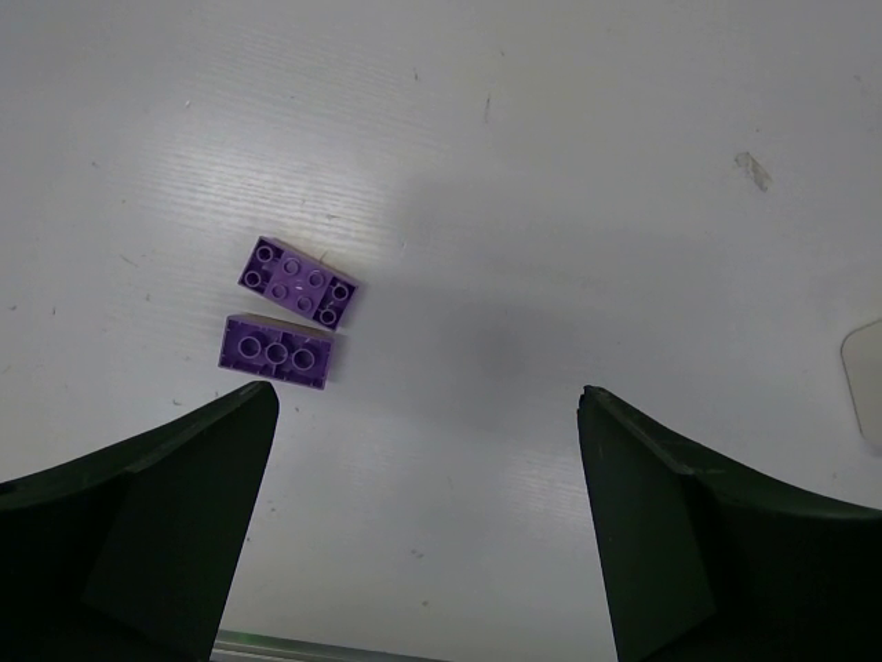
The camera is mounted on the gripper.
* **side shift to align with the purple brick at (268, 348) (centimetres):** 9.7 left
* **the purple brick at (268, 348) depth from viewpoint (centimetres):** 31.9
